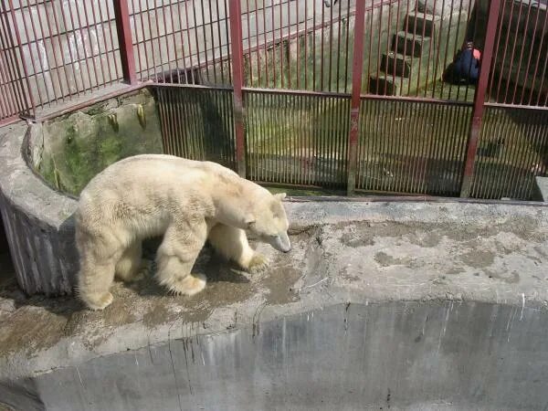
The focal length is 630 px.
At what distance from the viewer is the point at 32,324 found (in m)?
4.85

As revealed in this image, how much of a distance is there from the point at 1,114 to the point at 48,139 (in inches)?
21.5

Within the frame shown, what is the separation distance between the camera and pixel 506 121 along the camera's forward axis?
282 inches

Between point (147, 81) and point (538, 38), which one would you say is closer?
point (147, 81)

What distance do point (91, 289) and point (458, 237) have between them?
2821mm

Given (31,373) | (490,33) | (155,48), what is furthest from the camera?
(155,48)

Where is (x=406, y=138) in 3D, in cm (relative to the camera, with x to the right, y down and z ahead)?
(158, -80, 741)

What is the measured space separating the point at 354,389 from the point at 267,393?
0.66 meters

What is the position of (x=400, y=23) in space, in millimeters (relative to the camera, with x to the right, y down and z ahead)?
(2076, -2990, 10266)

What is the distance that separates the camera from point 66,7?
8281 mm

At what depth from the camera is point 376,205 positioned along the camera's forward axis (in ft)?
17.1

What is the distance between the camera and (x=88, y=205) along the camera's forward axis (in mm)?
4312

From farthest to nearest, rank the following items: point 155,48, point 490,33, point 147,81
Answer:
1. point 155,48
2. point 147,81
3. point 490,33

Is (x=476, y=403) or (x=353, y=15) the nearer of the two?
(x=476, y=403)

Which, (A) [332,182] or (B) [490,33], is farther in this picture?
(A) [332,182]

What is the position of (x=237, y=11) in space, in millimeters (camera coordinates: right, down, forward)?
(-401, -2102, 6773)

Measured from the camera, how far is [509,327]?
173 inches

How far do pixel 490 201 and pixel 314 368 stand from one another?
80.4 inches

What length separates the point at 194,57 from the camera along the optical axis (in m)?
9.51

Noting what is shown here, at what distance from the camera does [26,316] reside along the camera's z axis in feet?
16.4

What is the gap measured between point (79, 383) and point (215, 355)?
39.8 inches

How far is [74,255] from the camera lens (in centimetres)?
478

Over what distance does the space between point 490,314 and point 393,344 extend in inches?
27.8
